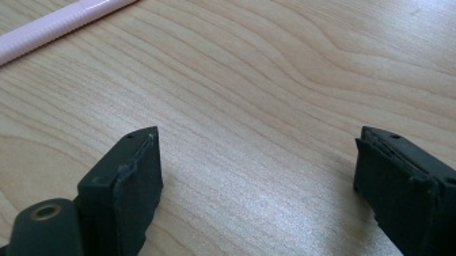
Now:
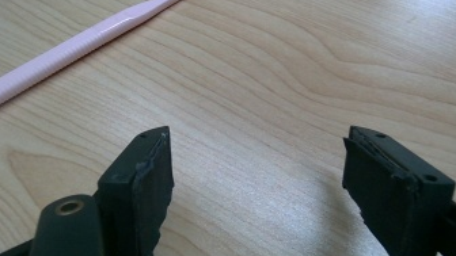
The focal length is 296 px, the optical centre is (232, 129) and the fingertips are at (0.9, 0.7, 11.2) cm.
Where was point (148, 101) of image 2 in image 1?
[133, 83]
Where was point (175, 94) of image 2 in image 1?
[164, 77]
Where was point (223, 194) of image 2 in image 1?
[210, 185]
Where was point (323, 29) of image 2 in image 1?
[324, 17]
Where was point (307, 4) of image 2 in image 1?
out of view
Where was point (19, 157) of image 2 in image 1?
out of view
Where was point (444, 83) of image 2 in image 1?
[448, 77]
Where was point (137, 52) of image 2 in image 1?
[125, 31]
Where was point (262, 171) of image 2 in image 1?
[254, 162]
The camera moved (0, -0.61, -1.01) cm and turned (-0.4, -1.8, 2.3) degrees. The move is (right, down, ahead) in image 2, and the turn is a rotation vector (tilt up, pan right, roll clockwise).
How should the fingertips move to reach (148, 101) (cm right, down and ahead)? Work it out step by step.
Same point in image 1: (133, 83)
Lens distortion: small
Corrected for the turn = (133, 83) rotated by (0.4, 1.8, -2.3) degrees = (141, 85)
Parallax in y = 85 - 101 = -16 px
Pixels from centre = 85 - 129 = -44 px
Depth = (focal length × move down - pixels from centre × move ahead) / parallax = (296 × (-0.61) - (-44) × (-1.01)) / (-16) = (-180.56 - 44.44) / (-16) = -225 / (-16) = 14.1 cm
Right of the camera = (x - centre x) × depth / focal length = (148 - 232) × 14.1 / 296 = -4.0 cm
Down from the camera = (y - centre y) × depth / focal length = (101 - 129) × 14.1 / 296 = -1.3 cm
Offset = (right, down, depth) - fingertips = (-4.0, -1.3, 14.1) - (0.9, 0.7, 11.2) = (-4.9, -2.0, 2.9) cm
Between the fingers? no
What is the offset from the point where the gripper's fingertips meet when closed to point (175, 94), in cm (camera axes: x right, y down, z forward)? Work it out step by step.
Same point in image 1: (164, 77)
Lens distortion: small
Corrected for the turn = (164, 77) rotated by (0.4, 1.8, -2.3) degrees = (172, 78)
Parallax in y = 78 - 94 = -16 px
Pixels from centre = 78 - 129 = -51 px
Depth = (focal length × move down - pixels from centre × move ahead) / parallax = (296 × (-0.61) - (-51) × (-1.01)) / (-16) = (-180.56 - 51.51) / (-16) = -232.07 / (-16) = 14.5 cm
Right of the camera = (x - centre x) × depth / focal length = (175 - 232) × 14.5 / 296 = -2.8 cm
Down from the camera = (y - centre y) × depth / focal length = (94 - 129) × 14.5 / 296 = -1.7 cm
Offset = (right, down, depth) - fingertips = (-2.8, -1.7, 14.5) - (0.9, 0.7, 11.2) = (-3.7, -2.4, 3.3) cm
Between the fingers? no
